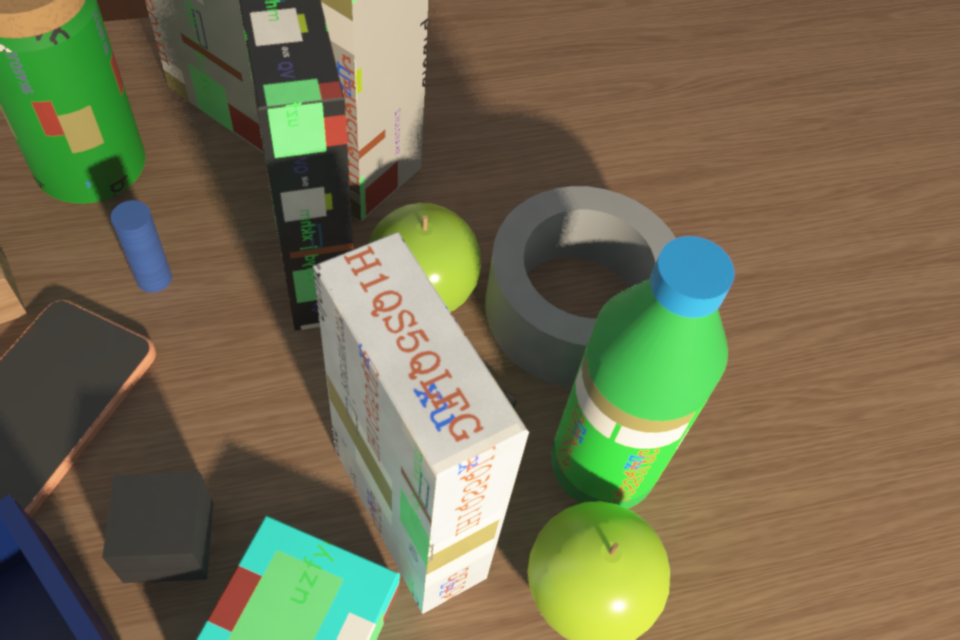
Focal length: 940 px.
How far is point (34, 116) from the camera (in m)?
0.514
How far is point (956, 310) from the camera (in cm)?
59.5
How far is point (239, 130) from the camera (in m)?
0.617
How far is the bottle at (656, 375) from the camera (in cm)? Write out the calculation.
Physical size ≈ 5.7 cm
Endpoints: (585, 350), (709, 395)
Size in pixels = √((709 − 585)² + (395 − 350)²) = 132 px
Depth = focal length × physical size ÷ size in pixels = 940 × 5.7 ÷ 132 = 40.6 cm
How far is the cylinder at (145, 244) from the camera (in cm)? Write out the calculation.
Physical size ≈ 2.0 cm
Endpoints: (124, 252), (159, 240)
Size in pixels = √((159 − 124)² + (252 − 240)²) = 37 px
Depth = focal length × physical size ÷ size in pixels = 940 × 2.0 ÷ 37 = 50.8 cm
